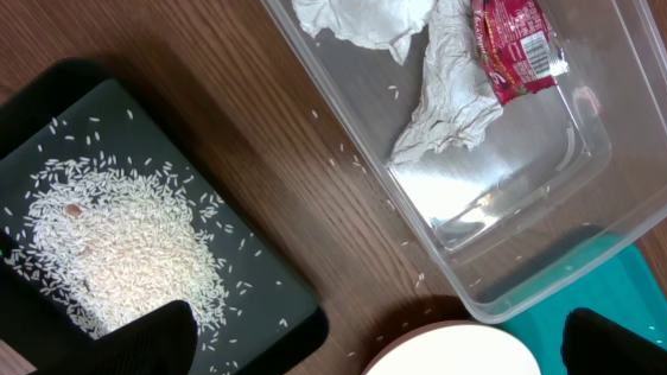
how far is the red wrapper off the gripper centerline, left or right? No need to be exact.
Right: 10 centimetres.

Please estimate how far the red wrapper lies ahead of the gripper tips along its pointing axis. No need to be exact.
23 centimetres.

